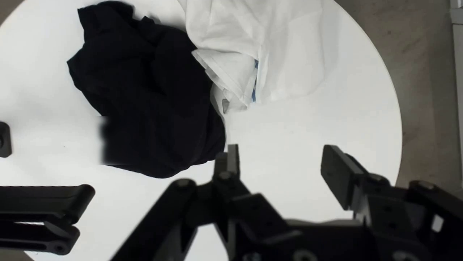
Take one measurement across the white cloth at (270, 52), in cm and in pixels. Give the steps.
True size ≈ 22.1 cm
Opposite edges: (194, 55), (322, 50)
Size in pixels = √((322 - 194)² + (55 - 50)²) = 128 px
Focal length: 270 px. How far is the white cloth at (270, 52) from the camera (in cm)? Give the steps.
Distance = focal length · true size / size in pixels = 270 · 22.1 / 128 = 46.6 cm
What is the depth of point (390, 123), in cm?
56.9
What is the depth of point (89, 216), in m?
0.630
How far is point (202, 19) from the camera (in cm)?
43.6
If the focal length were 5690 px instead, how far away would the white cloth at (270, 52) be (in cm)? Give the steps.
Distance = focal length · true size / size in pixels = 5690 · 22.1 / 128 = 982.4 cm
